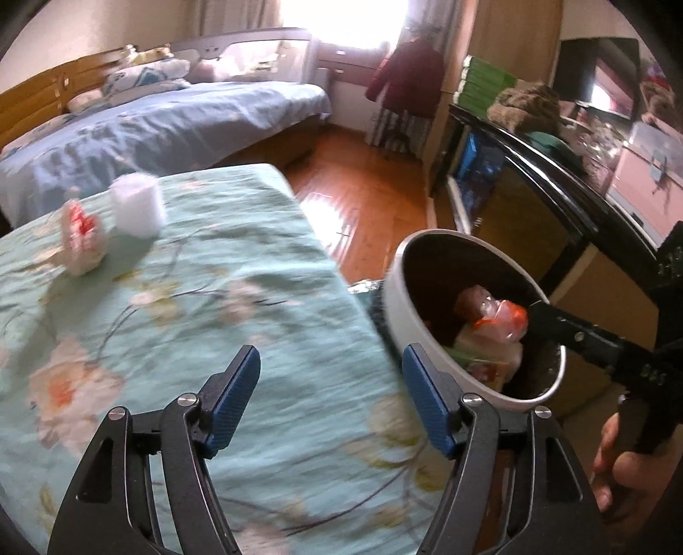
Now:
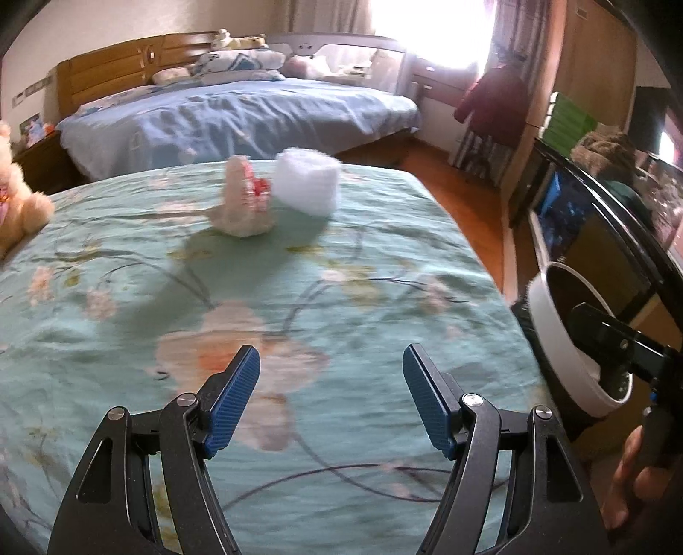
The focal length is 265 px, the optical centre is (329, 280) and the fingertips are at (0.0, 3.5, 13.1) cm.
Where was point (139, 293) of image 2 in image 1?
[20, 339]
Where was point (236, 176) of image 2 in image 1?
[66, 222]
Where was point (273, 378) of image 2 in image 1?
[89, 401]
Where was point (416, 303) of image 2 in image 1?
[215, 314]
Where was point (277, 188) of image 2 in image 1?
[114, 218]
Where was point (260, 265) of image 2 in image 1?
[90, 299]
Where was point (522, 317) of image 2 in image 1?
[375, 307]
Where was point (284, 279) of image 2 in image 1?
[103, 310]
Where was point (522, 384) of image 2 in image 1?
[359, 397]
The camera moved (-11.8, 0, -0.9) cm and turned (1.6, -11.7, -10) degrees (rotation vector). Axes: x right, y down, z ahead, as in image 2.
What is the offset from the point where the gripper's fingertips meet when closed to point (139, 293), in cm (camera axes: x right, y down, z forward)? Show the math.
In image 1: (20, 339)
Lens distortion: too large to triangulate
Depth by eye ~ 17.3 cm
Right of the camera ~ -15.3 cm
Down from the camera ~ 1.0 cm
From the fingertips = (right, down, depth) - fingertips = (-15.3, 1.0, 17.3) - (0.0, 3.5, 13.1) = (-15.3, -2.5, 4.2) cm
Would the fingertips close on that exact spot? no
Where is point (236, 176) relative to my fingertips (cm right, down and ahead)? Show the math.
In image 1: (66, 222)
Lens distortion: too large to triangulate
Depth by eye ~ 20.3 cm
Right of the camera ~ -7.9 cm
Down from the camera ~ -8.8 cm
From the fingertips = (right, down, depth) - fingertips = (-7.9, -8.8, 20.3) - (0.0, 3.5, 13.1) = (-7.9, -12.3, 7.2) cm
Would the fingertips close on that exact spot? no
